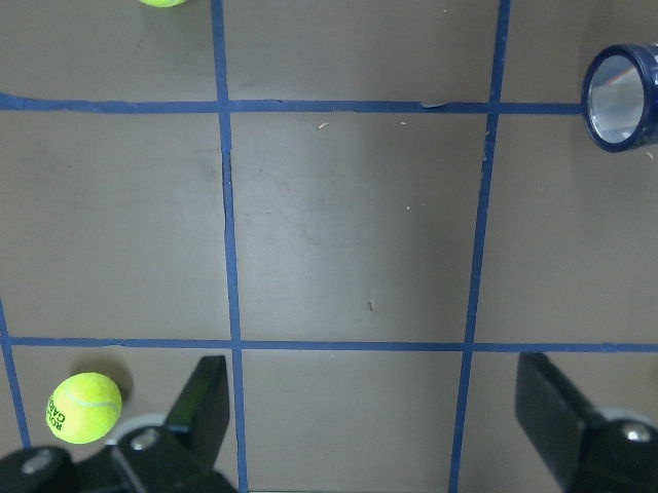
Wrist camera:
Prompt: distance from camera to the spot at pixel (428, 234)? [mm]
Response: Close to 459 mm.

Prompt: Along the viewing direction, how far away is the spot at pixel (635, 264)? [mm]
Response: That's 468 mm.

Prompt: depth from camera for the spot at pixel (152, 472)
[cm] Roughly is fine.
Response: Roughly 9 cm.

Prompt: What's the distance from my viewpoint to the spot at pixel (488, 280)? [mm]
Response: I'd say 473 mm.

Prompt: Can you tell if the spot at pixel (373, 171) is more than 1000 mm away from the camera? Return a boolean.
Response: False

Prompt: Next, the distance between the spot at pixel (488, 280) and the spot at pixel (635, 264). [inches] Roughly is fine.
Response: Roughly 6 in in a straight line.

